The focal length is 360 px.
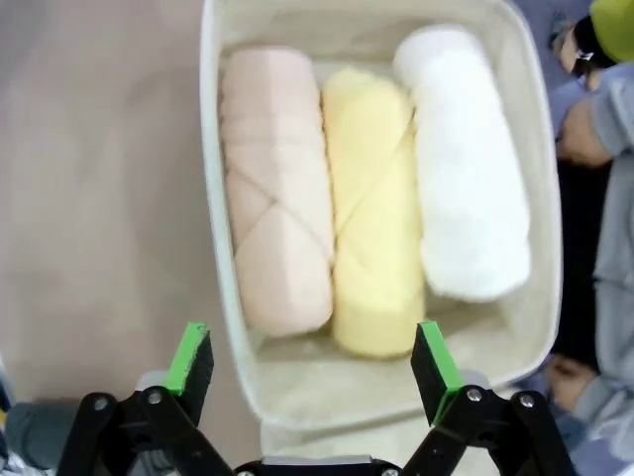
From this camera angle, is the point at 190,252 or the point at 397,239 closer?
the point at 397,239

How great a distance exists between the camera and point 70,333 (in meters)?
0.300

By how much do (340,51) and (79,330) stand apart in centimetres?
36.7

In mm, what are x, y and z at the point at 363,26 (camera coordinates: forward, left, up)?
(245, -36, 172)

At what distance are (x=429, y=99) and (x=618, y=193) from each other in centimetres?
34.5

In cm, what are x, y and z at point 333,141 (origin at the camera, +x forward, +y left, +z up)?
(25.8, -1.1, 7.7)

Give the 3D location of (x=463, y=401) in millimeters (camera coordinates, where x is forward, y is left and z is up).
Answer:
(97, -44, -48)

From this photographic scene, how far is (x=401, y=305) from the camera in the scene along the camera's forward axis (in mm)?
259

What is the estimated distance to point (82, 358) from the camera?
11.95 inches

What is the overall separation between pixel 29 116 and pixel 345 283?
0.363 meters

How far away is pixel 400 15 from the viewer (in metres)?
0.229

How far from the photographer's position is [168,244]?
307 mm

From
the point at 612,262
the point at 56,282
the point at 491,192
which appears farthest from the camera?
the point at 612,262

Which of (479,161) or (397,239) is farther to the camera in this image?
(397,239)

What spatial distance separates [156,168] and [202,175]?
4.5 centimetres

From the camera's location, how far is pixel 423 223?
255 mm

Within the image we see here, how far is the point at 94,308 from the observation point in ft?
0.990

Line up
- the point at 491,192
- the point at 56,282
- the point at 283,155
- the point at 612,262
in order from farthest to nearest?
the point at 612,262, the point at 56,282, the point at 283,155, the point at 491,192

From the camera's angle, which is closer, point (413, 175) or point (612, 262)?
point (413, 175)

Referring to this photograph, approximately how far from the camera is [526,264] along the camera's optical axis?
0.733ft

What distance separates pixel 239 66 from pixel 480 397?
25.3 centimetres

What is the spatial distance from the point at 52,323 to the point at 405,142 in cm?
37.8

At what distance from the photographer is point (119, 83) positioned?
0.935 feet
